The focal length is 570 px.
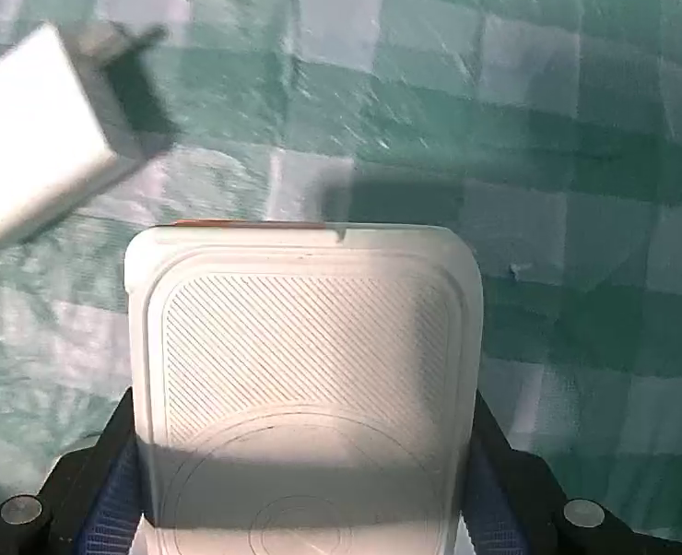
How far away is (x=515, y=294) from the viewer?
0.173 m

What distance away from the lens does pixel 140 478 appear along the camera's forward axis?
98 mm

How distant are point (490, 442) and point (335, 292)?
0.129ft

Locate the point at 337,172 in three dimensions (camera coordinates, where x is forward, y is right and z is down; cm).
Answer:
(17.0, -0.1, -3.2)

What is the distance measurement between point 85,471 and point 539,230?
0.472ft

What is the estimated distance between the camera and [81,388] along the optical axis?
178 mm

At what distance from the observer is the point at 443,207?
17.1cm

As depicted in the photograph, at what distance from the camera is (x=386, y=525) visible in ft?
0.329

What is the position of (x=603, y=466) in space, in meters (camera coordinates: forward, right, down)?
(0.178, 0.093, 0.067)

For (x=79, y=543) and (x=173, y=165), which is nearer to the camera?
(x=79, y=543)

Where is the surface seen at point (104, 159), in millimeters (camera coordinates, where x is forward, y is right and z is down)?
(143, -64, -32)

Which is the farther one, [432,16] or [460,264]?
[432,16]

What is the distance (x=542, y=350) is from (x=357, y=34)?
0.116m

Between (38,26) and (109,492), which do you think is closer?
(109,492)

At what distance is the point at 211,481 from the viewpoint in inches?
3.82

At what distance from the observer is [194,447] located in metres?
0.096

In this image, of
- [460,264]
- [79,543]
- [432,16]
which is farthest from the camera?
[432,16]

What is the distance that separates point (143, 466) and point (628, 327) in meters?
0.154

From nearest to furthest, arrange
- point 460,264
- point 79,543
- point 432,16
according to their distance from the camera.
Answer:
point 79,543 < point 460,264 < point 432,16

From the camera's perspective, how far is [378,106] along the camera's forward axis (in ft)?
0.552

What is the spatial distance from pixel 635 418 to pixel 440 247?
0.433 feet

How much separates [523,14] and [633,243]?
83 millimetres

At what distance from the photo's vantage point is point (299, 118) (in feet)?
0.554
